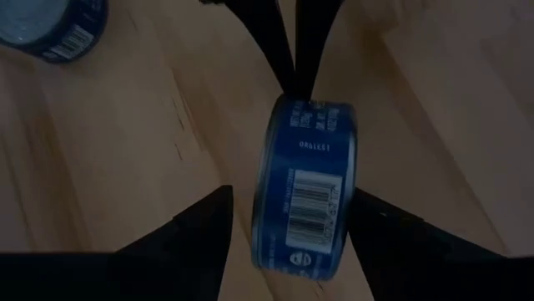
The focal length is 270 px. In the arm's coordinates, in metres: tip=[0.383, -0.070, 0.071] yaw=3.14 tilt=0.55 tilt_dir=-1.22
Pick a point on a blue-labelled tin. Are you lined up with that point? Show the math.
Blue-labelled tin: pixel (304, 188)
Going straight down, the gripper lands at: (293, 199)
Offset right in the picture: about 0.005 m
Offset up in the picture: about 0.004 m
Picture right, in the arm's axes = (cos(yaw), sin(yaw)) = (cos(3.14), sin(3.14)) = (-1.000, 0.002)
Picture up, in the arm's axes = (-sin(yaw), cos(yaw)) = (-0.002, -1.000)
Move = offset right * picture right + offset up * picture up = 0.005 * (-1.000, 0.002) + 0.004 * (-0.002, -1.000) = (-0.005, -0.004) m
New position = tip + move = (0.383, -0.070) + (-0.005, -0.004) = (0.378, -0.074) m
Distance to move = sqrt((-0.005)^2 + (-0.004)^2) = 0.006 m
Lined up (within 0.02 m)? 0.006 < 0.02, so yes
